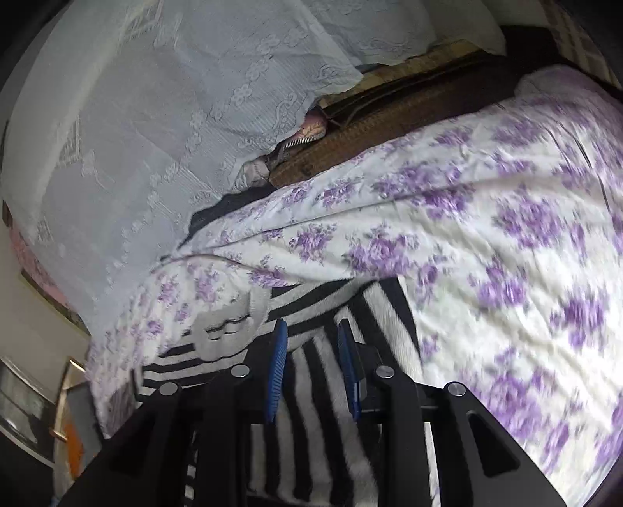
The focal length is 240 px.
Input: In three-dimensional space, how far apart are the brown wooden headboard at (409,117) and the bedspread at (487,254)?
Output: 40.5 cm.
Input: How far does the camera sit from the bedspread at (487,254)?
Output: 15.2 cm.
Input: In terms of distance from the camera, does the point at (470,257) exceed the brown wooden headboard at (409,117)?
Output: Nope.
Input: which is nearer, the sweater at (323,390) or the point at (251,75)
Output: The sweater at (323,390).
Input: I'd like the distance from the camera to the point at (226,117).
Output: 42.1 cm.
